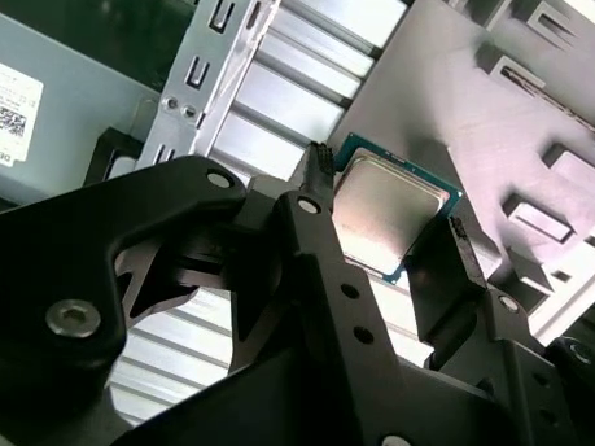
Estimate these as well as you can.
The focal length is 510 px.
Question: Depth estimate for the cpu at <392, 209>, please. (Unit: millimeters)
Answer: approximately 144 mm

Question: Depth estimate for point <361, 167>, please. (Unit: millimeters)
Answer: approximately 138 mm

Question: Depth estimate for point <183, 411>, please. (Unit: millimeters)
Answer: approximately 64 mm

